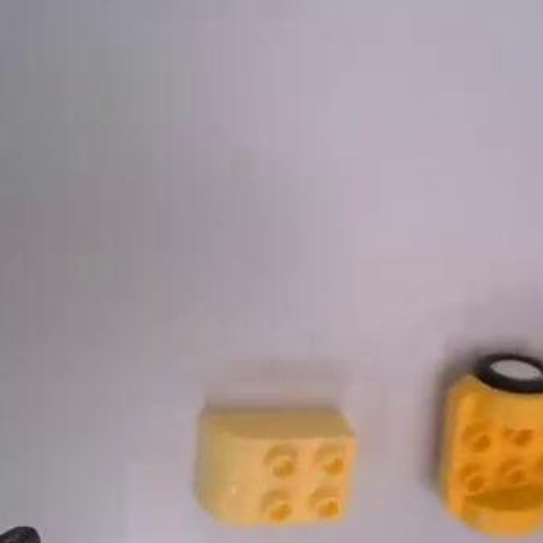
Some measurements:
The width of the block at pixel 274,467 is 0.05m.
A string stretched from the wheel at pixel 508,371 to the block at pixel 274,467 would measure 0.08m.
